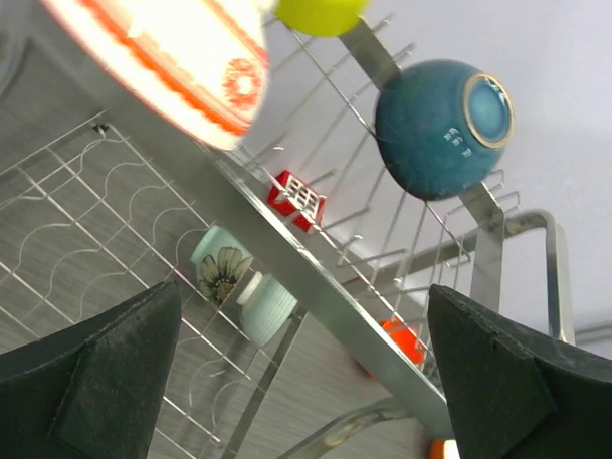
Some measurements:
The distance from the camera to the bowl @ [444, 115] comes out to 33 centimeters.
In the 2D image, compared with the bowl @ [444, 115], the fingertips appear lower.
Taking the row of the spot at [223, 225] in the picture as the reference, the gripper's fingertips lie below it.
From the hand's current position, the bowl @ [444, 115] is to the right.
